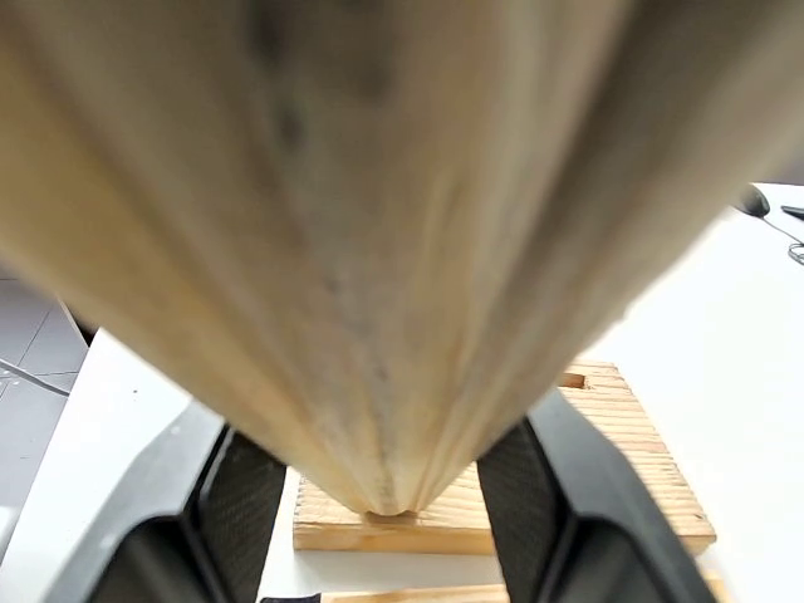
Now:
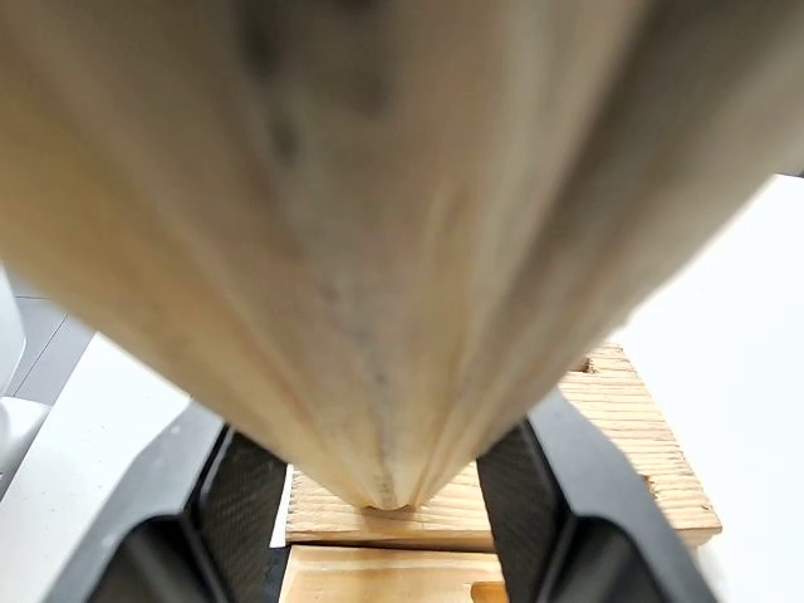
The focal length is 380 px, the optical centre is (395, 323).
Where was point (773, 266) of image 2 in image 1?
[690, 279]
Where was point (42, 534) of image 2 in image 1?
out of view
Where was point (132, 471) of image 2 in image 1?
on the gripper
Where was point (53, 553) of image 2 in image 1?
out of view
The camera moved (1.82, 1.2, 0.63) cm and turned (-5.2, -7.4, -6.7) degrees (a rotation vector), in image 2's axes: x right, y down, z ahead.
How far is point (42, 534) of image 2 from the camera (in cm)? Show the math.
Same point in image 1: out of view, so can't triangulate
Estimated depth ≈ 17.8 cm
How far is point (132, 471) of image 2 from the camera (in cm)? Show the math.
Same point in image 1: it moves with the camera, so can't triangulate
Estimated depth ≈ 6.1 cm
